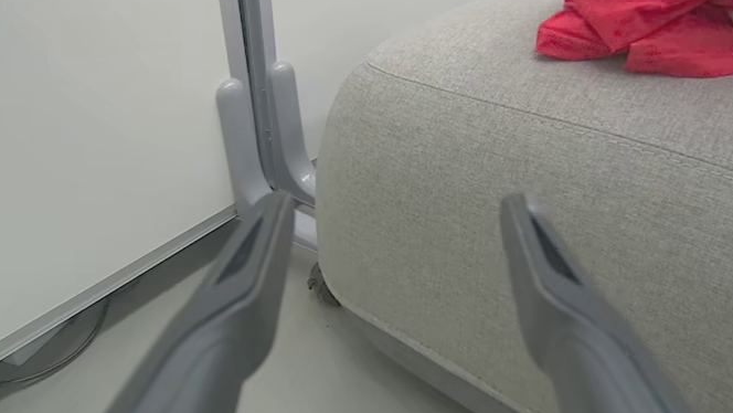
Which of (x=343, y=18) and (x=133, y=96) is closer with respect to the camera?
(x=133, y=96)

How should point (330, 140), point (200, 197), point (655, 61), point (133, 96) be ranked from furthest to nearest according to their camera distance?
1. point (200, 197)
2. point (133, 96)
3. point (330, 140)
4. point (655, 61)

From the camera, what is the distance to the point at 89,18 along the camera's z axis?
1.623 ft

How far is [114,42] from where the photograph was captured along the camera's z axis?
51.9 centimetres

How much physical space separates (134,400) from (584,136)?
0.944 feet

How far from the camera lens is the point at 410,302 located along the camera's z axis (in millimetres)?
432

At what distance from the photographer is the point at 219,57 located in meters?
0.62

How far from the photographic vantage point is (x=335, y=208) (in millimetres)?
457

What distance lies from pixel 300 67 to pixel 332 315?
32.5 cm

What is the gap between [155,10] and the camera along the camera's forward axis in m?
0.54

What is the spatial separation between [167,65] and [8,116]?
0.507ft

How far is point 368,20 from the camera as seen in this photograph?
31.23 inches

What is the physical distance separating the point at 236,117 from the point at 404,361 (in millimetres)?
354

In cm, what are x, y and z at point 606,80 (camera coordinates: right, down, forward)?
(14.9, -7.8, 31.9)

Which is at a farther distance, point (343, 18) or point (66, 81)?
point (343, 18)

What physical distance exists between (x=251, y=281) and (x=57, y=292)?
22.19 inches

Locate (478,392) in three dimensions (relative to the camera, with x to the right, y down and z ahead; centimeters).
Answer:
(9.2, 15.0, 43.9)

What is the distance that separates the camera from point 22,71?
18.43 inches

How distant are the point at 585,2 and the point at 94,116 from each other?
0.45 meters

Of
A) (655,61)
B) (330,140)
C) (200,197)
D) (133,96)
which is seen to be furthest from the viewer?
(200,197)

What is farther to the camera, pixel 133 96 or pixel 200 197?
pixel 200 197

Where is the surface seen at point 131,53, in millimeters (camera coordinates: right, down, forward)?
(-227, -150, 537)

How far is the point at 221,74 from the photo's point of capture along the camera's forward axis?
24.77 inches
